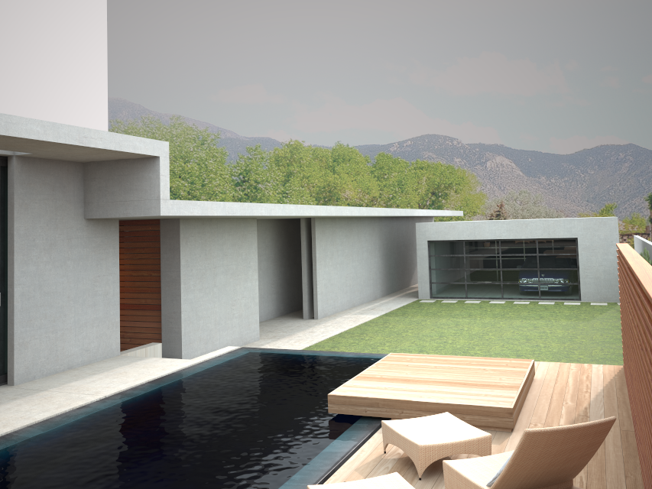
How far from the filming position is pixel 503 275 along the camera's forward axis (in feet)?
79.0

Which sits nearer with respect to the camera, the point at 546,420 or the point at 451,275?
the point at 546,420

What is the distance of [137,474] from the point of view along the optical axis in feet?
20.1

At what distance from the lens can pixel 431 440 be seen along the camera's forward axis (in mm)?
5960

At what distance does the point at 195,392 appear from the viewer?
357 inches

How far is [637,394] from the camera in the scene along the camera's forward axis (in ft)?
18.5

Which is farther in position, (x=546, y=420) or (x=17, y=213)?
(x=17, y=213)

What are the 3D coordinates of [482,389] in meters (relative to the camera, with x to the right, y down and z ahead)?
(1.75, 1.61, 7.81)

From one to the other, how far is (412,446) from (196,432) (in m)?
2.53

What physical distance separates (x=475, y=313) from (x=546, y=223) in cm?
489

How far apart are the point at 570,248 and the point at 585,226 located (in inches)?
36.1

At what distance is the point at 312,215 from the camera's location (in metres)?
16.0

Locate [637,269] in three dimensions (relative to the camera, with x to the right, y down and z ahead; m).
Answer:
(2.31, 0.18, 5.10)

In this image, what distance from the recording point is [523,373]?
8.55 m

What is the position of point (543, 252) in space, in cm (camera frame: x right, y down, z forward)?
(749, 26, 2352)

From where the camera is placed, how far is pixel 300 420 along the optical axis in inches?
302

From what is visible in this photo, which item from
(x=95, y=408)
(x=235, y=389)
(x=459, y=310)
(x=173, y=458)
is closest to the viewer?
(x=173, y=458)

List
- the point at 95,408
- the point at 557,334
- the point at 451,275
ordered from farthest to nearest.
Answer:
the point at 451,275 → the point at 557,334 → the point at 95,408

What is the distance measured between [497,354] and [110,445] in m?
9.21

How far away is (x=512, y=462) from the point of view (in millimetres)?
4546

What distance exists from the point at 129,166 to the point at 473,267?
16330 millimetres

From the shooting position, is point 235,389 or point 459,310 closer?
point 235,389

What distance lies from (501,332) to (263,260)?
711 centimetres
